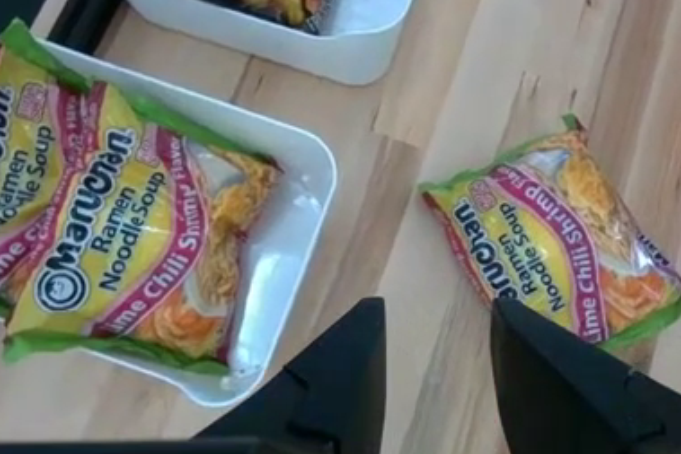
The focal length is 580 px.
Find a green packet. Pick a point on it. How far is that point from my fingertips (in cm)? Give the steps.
Where the fingertips would meet: pixel (438, 325), depth ≈ 11.0 cm
Green packet: pixel (559, 246), depth ≈ 33.1 cm
Forward = object depth - fingertip depth = 33.1 - 11.0 = 22.1 cm
Right of the fingertips ≈ 9.0 cm
Down from the fingertips ≈ -0.6 cm
Straight-line distance = √(forward² + right² + down²) = √(22.1² + 9.0² + (-0.6)²) = 23.9 cm
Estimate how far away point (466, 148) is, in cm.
38.4
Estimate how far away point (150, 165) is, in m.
0.288
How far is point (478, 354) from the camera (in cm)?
35.4
